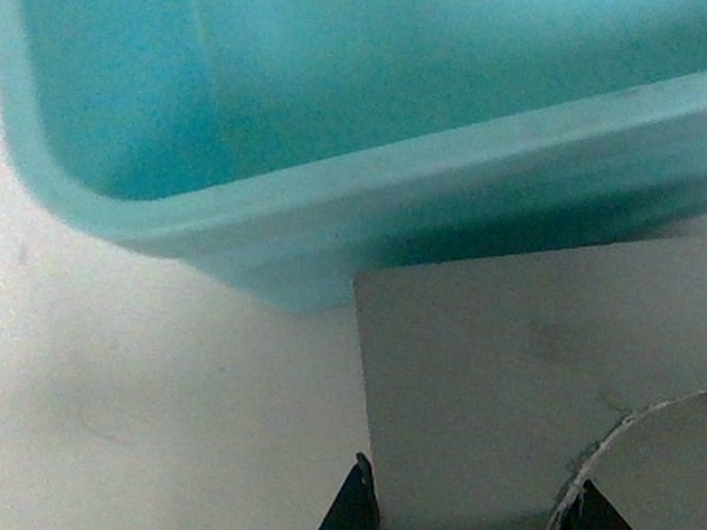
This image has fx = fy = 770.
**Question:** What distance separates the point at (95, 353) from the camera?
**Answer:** 0.178 meters

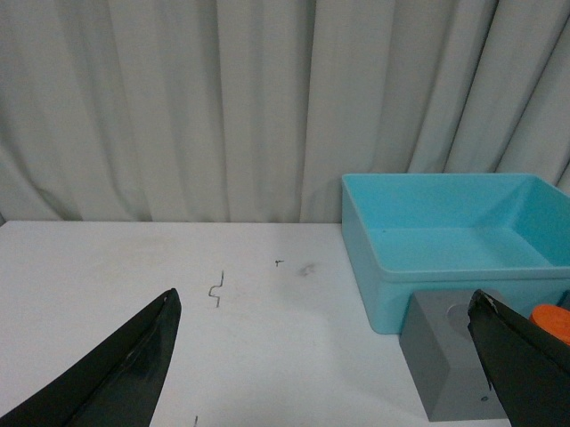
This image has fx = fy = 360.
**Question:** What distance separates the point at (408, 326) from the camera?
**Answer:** 0.378 meters

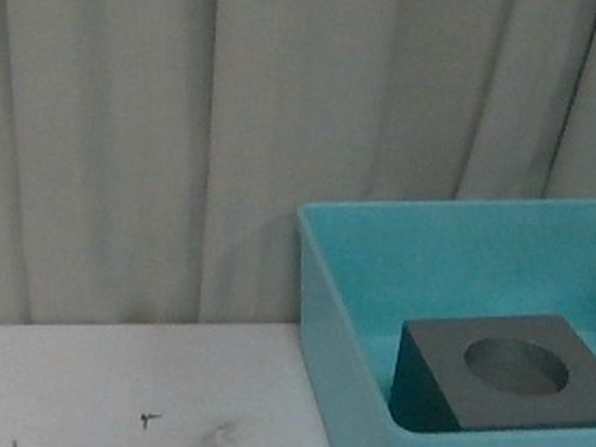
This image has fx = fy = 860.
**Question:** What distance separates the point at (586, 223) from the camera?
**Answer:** 0.602 meters

